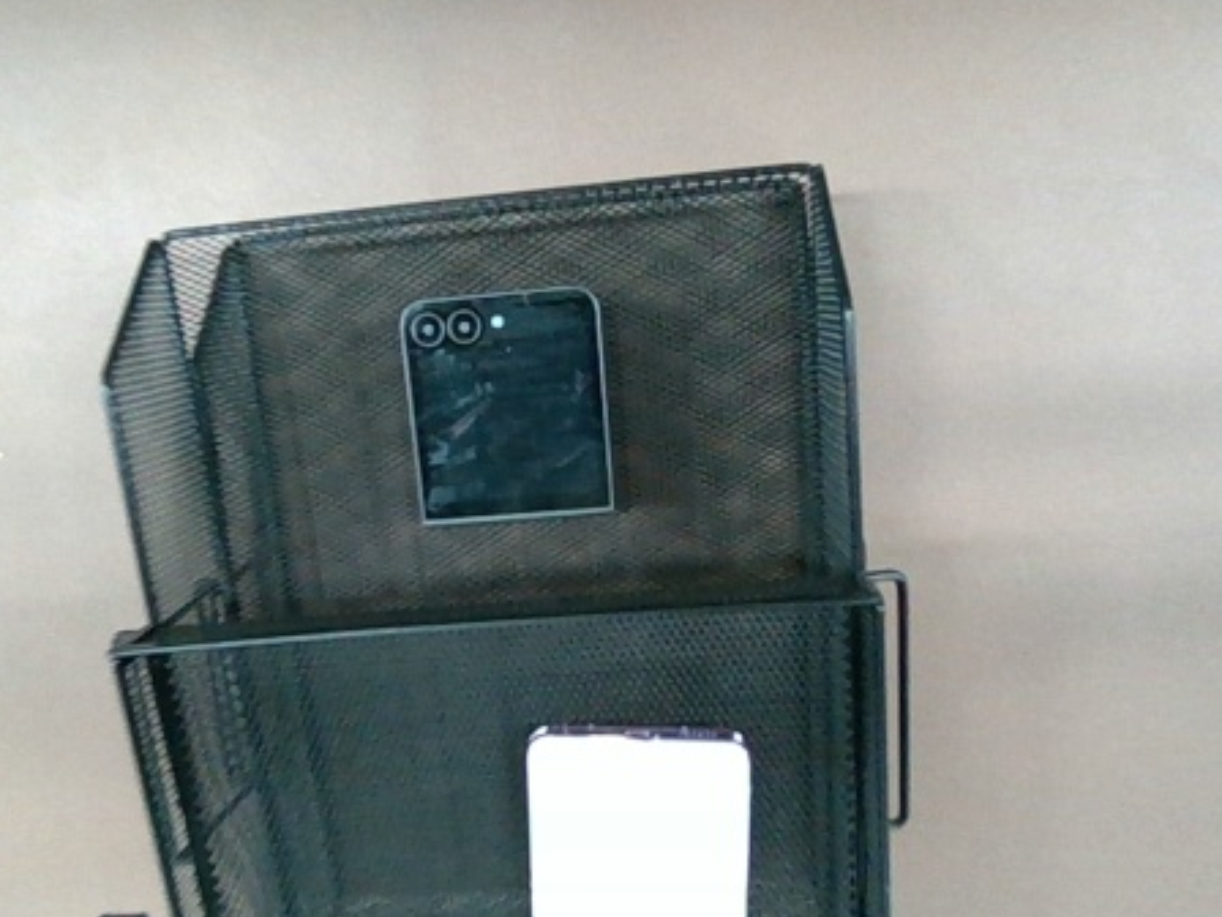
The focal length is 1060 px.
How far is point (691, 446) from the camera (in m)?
0.46
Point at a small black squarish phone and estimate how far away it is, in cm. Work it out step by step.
Location: (508, 369)
Edge pixels: (497, 292), (517, 515)
Size in pixels = sqrt((517 - 497)^2 + (515 - 292)^2) = 224 px
Physical size ≈ 8.1 cm
Depth = focal length * physical size / size in pixels = 1060 * 8.1 / 224 = 38.3 cm
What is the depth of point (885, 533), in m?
0.47
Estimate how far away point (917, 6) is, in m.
0.41
